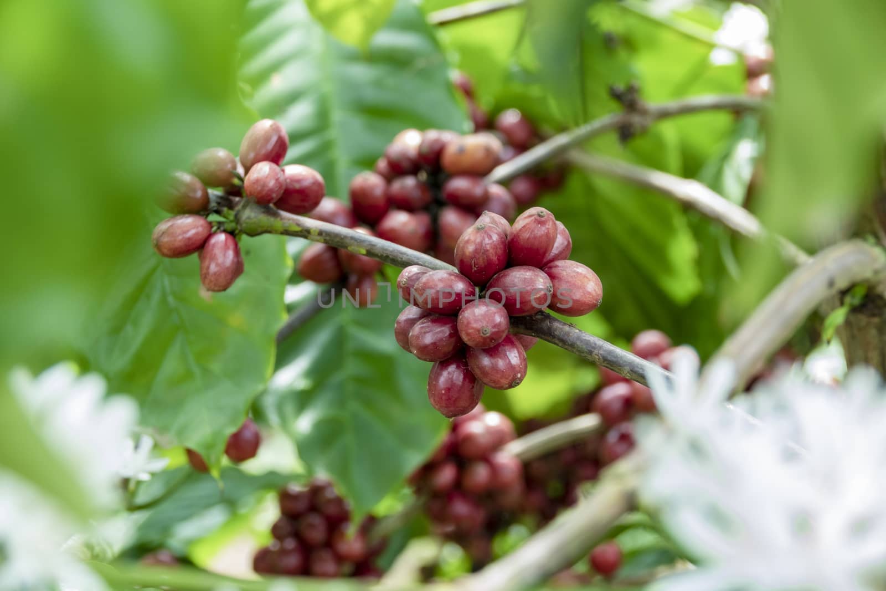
How long is the dark red berry cluster seen at (490, 305), as best you can tell? Tell me briefly.
Answer: I'd say 4.3 cm.
How far should the jaws open to grab the red coffee cherry seen at (520, 291)? Tell me briefly.
Answer: Around 1.2 cm across.
Let me know the depth of the dark red berry cluster seen at (490, 305). Tell me briefly.
Answer: The dark red berry cluster seen at (490, 305) sits about 21.6 cm away.
How far from the camera would you say the red coffee cherry seen at (520, 291) is? Tell me briefly.
Answer: Maybe 21.7 cm.
